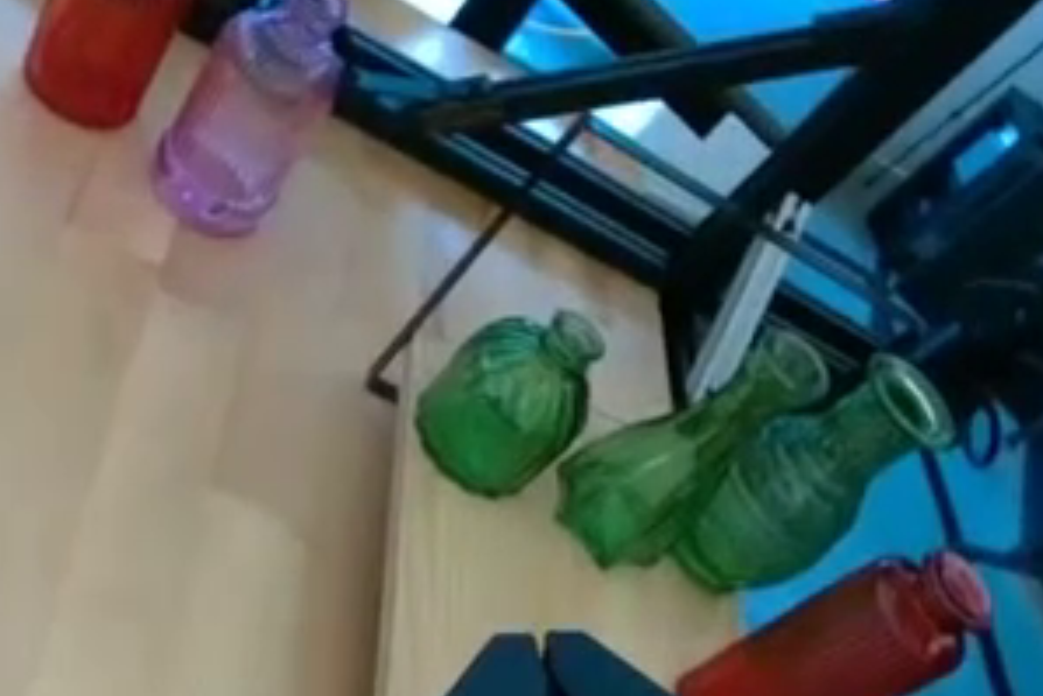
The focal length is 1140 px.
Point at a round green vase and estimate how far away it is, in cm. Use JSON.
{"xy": [778, 515], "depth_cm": 51.2}
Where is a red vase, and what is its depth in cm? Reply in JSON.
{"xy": [873, 641], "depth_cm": 43.1}
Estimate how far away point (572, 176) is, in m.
0.777
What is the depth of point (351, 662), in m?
0.479
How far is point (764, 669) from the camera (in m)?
0.469
